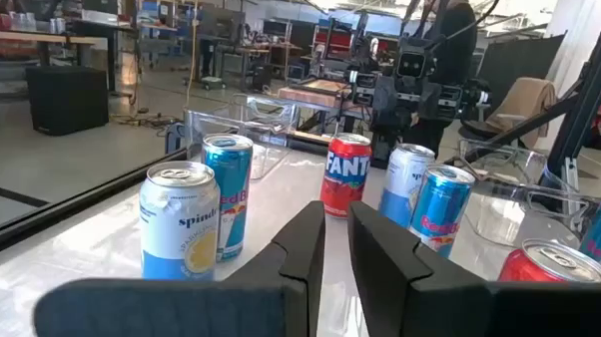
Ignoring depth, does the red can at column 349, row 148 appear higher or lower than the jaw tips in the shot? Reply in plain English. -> In the shot, the red can at column 349, row 148 appears higher than the jaw tips.
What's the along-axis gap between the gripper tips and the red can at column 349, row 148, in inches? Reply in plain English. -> The red can at column 349, row 148 lies ahead of the gripper tips, along the gripper axis, by 13.6 in.
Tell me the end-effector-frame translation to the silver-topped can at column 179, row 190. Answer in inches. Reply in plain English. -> The hand-frame displacement from the fingertips to the silver-topped can at column 179, row 190 is 4.6 in left, 2.2 in down and 5.4 in forward.
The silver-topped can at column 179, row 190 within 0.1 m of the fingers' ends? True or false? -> False.
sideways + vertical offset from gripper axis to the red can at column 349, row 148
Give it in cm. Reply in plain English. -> To center the red can at column 349, row 148 on the tool axis, the gripper moves 4.5 cm right and 8.6 cm down.
